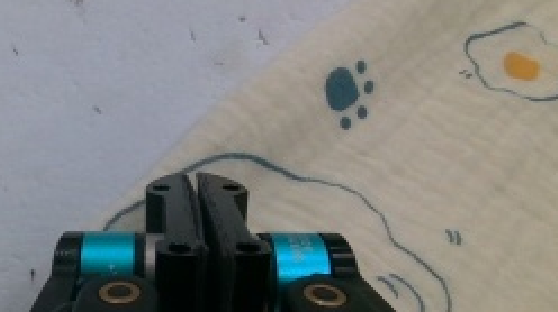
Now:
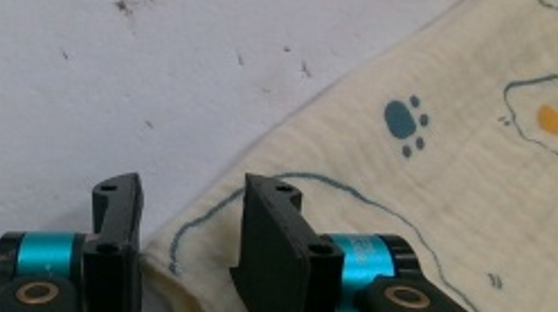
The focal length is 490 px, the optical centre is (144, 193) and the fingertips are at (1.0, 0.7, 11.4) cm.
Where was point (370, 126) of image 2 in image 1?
[308, 100]
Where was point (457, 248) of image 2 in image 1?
[410, 207]
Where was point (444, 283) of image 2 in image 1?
[394, 245]
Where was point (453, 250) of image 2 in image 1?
[405, 210]
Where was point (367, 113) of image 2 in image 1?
[308, 85]
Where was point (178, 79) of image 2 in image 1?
[128, 62]
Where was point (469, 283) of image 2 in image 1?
[422, 243]
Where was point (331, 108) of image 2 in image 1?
[273, 81]
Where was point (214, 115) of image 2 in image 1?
[164, 94]
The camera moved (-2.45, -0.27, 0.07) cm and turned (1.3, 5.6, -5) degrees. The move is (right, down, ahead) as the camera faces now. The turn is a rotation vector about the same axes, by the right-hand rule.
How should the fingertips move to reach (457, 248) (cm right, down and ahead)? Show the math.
Match in image 1: (410, 207)
Lens distortion: small
Corrected for the turn = (410, 207) rotated by (-1.3, -5.6, 5) degrees = (349, 237)
Shift in x = 349 - 457 = -108 px
Pixels from centre = 349 - 144 = 205 px
Depth = (focal length * move right - pixels from centre * move ahead) / shift = (490 * (-2.45) - 205 * 0.07) / (-108) = (-1200.5 - 14.35) / (-108) = -1214.85 / (-108) = 11.2 cm
Right of the camera = (x - centre x) * depth / focal length = (457 - 144) * 11.2 / 490 = 7.2 cm
Down from the camera = (y - centre y) * depth / focal length = (248 - 193) * 11.2 / 490 = 1.3 cm
Offset = (right, down, depth) - fingertips = (7.2, 1.3, 11.2) - (1.0, 0.7, 11.4) = (6.2, 0.6, -0.2) cm
Is that point where the fingertips would close? no
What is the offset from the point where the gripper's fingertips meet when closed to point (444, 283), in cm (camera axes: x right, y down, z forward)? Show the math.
Match in image 1: (394, 245)
Lens distortion: small
Corrected for the turn = (394, 245) rotated by (-1.3, -5.6, 5) degrees = (331, 273)
Shift in x = 331 - 444 = -113 px
Pixels from centre = 331 - 144 = 187 px
Depth = (focal length * move right - pixels from centre * move ahead) / shift = (490 * (-2.45) - 187 * 0.07) / (-113) = (-1200.5 - 13.09) / (-113) = -1213.59 / (-113) = 10.7 cm
Right of the camera = (x - centre x) * depth / focal length = (444 - 144) * 10.7 / 490 = 6.6 cm
Down from the camera = (y - centre y) * depth / focal length = (283 - 193) * 10.7 / 490 = 2.0 cm
Offset = (right, down, depth) - fingertips = (6.6, 2.0, 10.7) - (1.0, 0.7, 11.4) = (5.6, 1.3, -0.7) cm
Is that point where the fingertips would close? no
